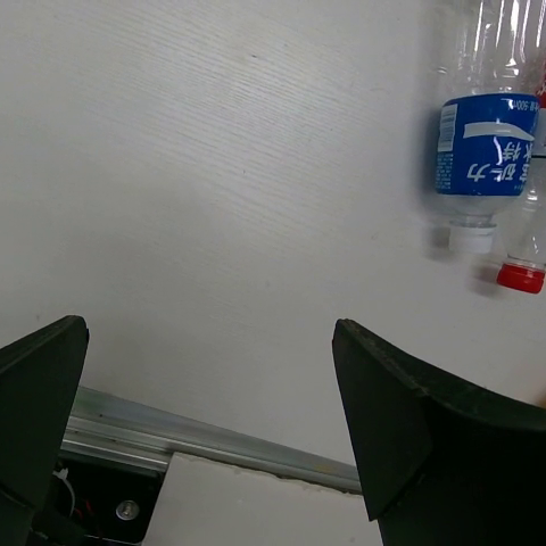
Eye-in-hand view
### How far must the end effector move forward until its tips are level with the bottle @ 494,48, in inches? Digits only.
11.2

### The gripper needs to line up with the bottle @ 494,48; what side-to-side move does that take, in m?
right 0.220

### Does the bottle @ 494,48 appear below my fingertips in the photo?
no

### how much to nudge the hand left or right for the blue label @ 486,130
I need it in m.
right 0.185

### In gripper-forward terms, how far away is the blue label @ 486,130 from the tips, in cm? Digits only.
19.1

